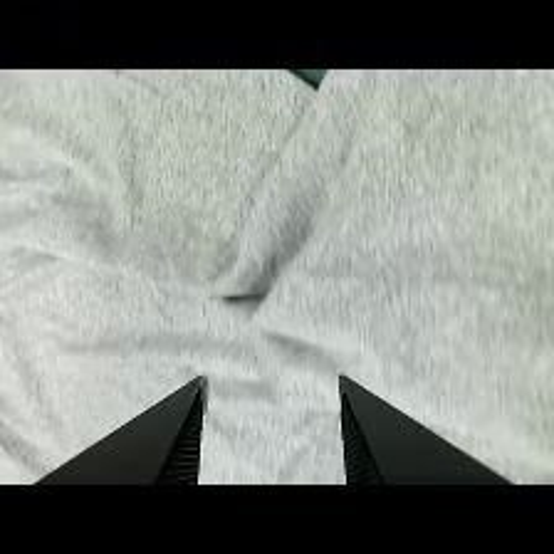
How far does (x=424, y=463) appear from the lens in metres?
0.109

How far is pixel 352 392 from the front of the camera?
152 mm

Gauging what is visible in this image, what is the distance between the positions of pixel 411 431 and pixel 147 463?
58mm

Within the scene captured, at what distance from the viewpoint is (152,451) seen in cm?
11.8

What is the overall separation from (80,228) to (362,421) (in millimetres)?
290

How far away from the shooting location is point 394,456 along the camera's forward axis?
0.115 metres

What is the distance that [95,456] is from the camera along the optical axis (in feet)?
0.379

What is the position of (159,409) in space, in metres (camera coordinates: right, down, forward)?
(-0.020, 0.025, 0.141)

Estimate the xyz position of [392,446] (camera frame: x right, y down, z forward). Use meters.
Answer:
(0.032, 0.029, 0.118)

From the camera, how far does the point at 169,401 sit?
14.7 centimetres

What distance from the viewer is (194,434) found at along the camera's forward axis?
0.152 m

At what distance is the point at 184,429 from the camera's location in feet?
0.458

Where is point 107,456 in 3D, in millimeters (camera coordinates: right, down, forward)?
(-27, 30, 115)

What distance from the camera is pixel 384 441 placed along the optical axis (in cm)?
12.1
